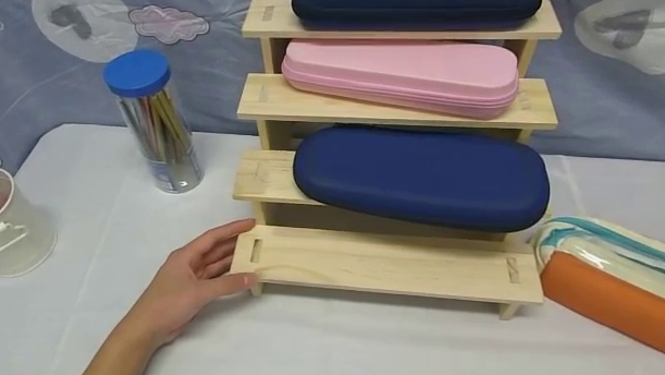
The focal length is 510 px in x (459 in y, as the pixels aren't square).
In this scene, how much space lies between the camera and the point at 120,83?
0.501 meters

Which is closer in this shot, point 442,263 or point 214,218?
point 442,263

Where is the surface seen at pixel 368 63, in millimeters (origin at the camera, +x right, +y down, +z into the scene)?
(34, -131, 487)

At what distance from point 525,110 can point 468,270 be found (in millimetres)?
175

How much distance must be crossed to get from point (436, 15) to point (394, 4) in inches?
1.55

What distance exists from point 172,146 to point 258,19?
23.7cm

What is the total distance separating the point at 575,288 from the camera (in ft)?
1.701

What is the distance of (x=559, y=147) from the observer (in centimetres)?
68.8

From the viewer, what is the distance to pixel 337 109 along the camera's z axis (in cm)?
50.0

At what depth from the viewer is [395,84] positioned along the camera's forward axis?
19.06 inches

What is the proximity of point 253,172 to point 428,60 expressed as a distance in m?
0.210

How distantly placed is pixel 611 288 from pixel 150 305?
1.399 ft

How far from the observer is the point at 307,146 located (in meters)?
0.505

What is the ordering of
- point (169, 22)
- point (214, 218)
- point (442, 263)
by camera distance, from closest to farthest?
point (442, 263)
point (169, 22)
point (214, 218)

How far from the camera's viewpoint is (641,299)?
0.506 meters

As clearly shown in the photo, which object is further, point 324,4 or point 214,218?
point 214,218

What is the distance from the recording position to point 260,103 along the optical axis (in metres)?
0.506

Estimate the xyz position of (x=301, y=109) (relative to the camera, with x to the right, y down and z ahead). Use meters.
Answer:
(-0.031, -0.085, 0.502)

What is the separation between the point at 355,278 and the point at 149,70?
31.1cm

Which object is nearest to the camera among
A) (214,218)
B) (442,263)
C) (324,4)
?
(324,4)

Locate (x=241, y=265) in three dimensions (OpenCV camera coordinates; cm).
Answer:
(-9.3, 8.8, 52.6)

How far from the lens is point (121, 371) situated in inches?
17.57
